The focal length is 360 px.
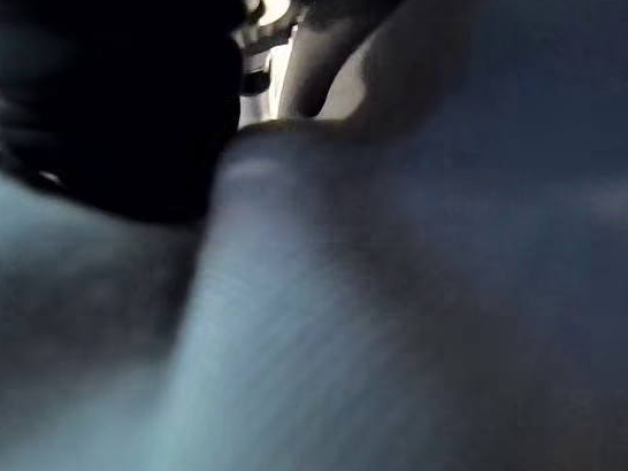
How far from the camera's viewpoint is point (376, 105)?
3.70 inches

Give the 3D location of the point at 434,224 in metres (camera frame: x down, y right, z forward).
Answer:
(-0.001, 0.015, 0.049)

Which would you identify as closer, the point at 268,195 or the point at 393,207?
the point at 393,207

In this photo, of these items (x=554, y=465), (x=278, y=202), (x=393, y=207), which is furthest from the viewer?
(x=278, y=202)

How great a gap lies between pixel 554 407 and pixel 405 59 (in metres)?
0.10

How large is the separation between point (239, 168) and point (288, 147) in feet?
0.04

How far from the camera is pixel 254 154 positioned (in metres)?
0.08

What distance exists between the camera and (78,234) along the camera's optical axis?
64mm

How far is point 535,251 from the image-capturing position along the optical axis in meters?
0.04

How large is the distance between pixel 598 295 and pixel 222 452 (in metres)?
0.04

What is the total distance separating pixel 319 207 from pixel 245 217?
21 mm

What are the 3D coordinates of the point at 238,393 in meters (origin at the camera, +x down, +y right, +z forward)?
(0.017, -0.008, 0.039)

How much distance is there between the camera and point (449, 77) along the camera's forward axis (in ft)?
0.29

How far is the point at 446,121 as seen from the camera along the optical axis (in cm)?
6.8

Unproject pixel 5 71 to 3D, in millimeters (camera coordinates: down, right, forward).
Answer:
(-28, -53, 59)

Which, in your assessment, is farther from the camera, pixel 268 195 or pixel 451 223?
pixel 268 195

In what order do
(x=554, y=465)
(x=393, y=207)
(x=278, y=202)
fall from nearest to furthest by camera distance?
(x=554, y=465) → (x=393, y=207) → (x=278, y=202)

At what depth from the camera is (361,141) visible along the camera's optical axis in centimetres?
7.5

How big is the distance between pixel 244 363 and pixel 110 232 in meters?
0.05

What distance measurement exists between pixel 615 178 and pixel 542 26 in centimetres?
3.6

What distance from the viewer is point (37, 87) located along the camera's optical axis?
6.9cm

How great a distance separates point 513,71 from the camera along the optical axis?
6.7 centimetres

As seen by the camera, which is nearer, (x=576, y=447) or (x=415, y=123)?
(x=576, y=447)
